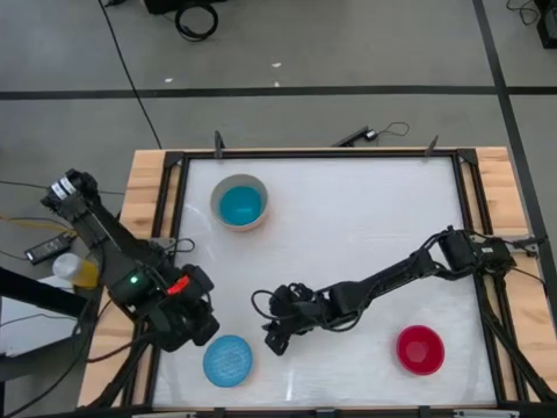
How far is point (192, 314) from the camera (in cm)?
76.7
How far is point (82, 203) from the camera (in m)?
0.66
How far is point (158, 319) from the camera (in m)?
0.64
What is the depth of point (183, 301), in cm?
73.6
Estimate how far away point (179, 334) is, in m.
0.65
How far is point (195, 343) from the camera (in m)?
0.73
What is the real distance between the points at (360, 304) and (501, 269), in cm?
40.7
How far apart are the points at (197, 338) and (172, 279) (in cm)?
15.1
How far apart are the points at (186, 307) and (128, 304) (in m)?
0.14
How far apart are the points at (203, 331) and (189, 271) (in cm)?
13.2
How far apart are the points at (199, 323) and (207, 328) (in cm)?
2.3
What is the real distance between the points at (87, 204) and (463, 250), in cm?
70.5
